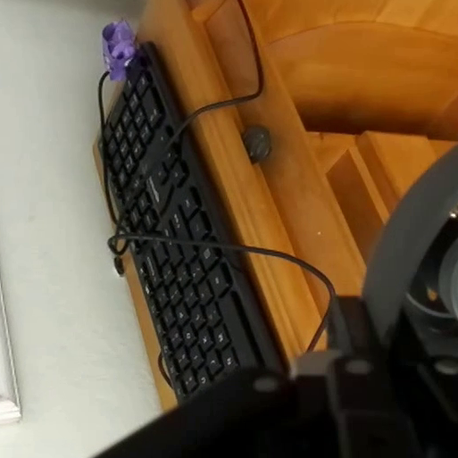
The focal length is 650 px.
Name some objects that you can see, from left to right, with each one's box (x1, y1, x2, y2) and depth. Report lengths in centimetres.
- black keyboard: [102, 43, 282, 402]; 47.9 cm
- purple flower: [102, 21, 136, 81]; 58.5 cm

